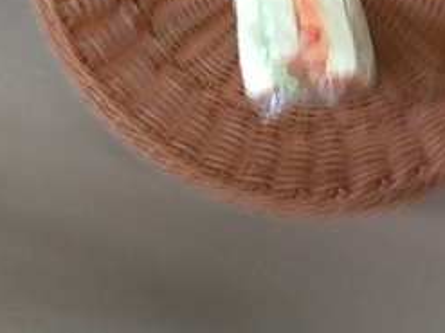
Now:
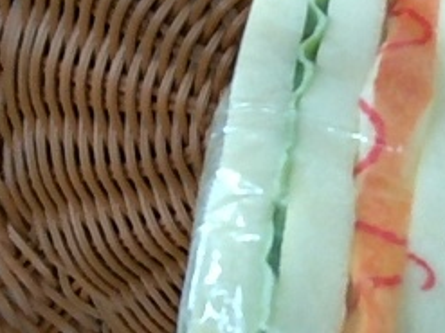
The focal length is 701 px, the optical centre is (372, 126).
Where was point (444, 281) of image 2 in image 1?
out of view
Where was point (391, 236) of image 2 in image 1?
out of view
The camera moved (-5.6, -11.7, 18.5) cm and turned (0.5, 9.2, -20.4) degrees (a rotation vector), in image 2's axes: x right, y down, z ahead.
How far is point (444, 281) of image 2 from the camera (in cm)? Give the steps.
Match in image 1: out of view, so can't triangulate
Estimated depth ≈ 12.5 cm
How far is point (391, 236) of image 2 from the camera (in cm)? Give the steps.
Match in image 1: out of view, so can't triangulate
Estimated depth ≈ 12.5 cm
